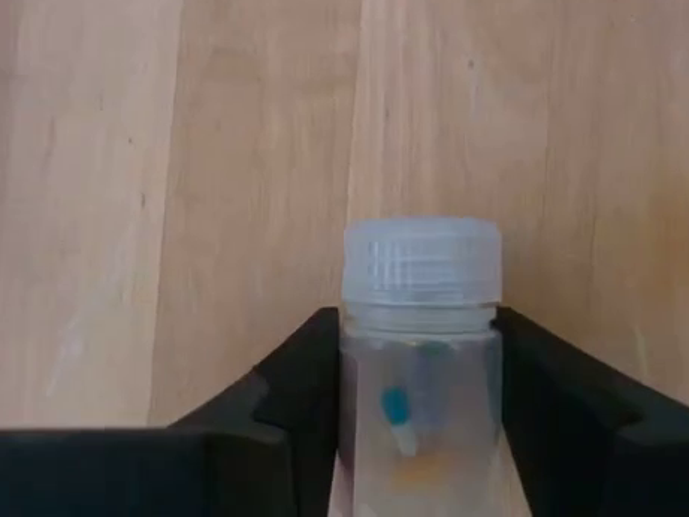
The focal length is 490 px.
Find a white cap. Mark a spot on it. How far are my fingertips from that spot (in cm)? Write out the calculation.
Where the fingertips would meet: pixel (416, 337), depth ~ 11.0 cm
White cap: pixel (422, 260), depth ~ 9.2 cm
Forward = object depth - fingertip depth = 9.2 - 11.0 = -1.8 cm
Right of the fingertips ~ 0.0 cm
Down from the fingertips ~ -1.8 cm
Straight-line distance = sqrt(forward**2 + right**2 + down**2) = sqrt((-1.8)**2 + 0.0**2 + (-1.8)**2) = 2.5 cm
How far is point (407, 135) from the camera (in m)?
0.114
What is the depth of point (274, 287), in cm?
11.5
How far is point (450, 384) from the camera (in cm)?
9.0
